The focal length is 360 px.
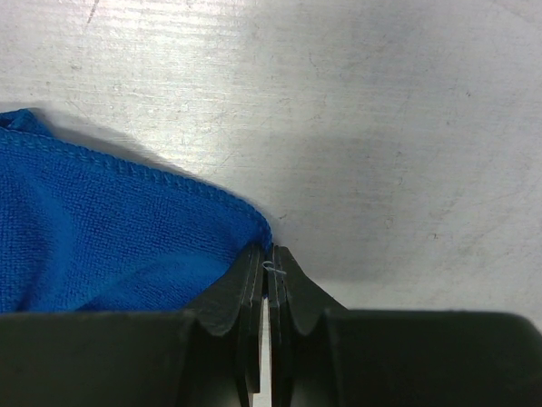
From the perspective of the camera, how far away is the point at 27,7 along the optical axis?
0.375ft

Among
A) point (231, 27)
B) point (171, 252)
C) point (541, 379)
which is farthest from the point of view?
point (171, 252)

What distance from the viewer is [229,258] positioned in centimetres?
15.0

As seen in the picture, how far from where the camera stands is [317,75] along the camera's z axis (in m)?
0.122

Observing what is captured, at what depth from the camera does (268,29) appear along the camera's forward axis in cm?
11.6

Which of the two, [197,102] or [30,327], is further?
[197,102]

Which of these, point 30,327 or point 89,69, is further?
point 89,69

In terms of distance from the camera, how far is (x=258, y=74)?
12.2cm

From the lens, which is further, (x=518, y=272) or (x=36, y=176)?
(x=518, y=272)

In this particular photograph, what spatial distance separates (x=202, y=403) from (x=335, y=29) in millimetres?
113

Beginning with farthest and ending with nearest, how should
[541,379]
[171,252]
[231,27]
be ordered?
[171,252] > [231,27] > [541,379]

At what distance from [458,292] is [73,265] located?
166 mm

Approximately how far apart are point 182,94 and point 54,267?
9.1 centimetres

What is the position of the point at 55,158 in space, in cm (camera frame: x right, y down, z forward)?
(-8.0, -1.7, 13.1)

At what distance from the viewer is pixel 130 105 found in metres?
0.127

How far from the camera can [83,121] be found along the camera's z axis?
12.9 centimetres

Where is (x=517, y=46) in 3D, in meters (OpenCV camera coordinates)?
(0.081, -0.052, 0.118)

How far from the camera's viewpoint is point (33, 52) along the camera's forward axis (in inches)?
4.72

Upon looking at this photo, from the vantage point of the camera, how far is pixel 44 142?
0.417 ft

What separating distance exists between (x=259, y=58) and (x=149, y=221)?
0.074 metres

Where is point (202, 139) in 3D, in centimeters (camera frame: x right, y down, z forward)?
(-2.5, -2.4, 13.2)

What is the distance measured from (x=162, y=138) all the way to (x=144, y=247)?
4.5 centimetres

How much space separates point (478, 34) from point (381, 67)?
3.2 centimetres
